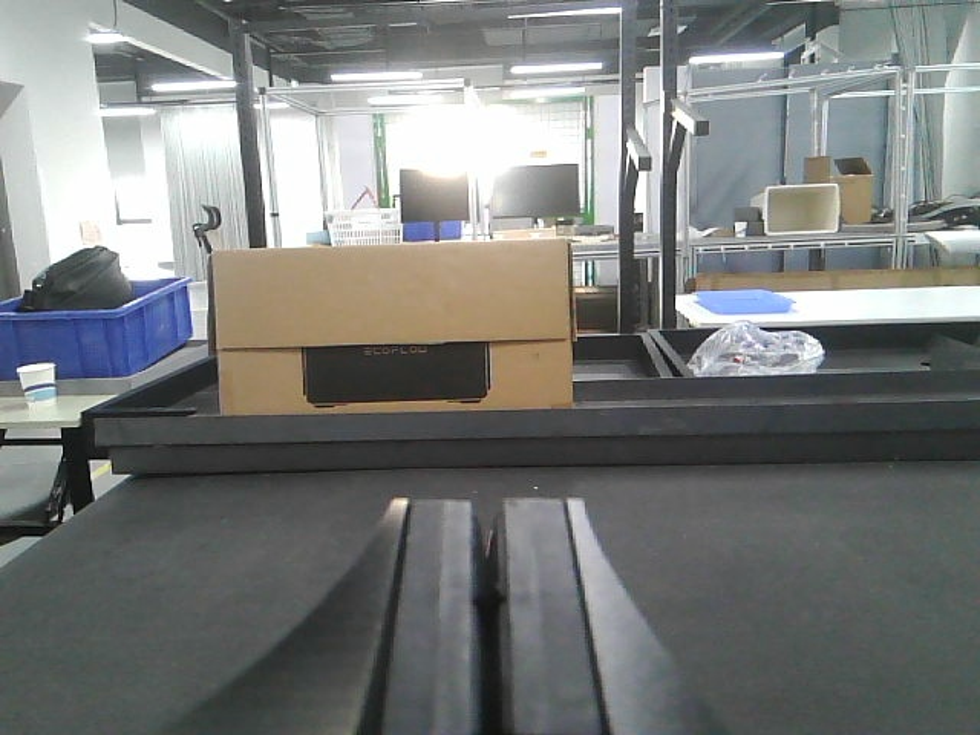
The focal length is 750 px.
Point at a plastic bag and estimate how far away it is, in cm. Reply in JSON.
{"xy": [740, 348], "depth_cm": 171.1}
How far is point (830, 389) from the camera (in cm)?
116.5
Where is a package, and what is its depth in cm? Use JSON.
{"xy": [434, 325], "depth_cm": 98.3}
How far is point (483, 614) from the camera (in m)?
0.086
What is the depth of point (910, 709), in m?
0.517
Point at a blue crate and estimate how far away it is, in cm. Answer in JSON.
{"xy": [97, 343], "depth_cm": 165.9}
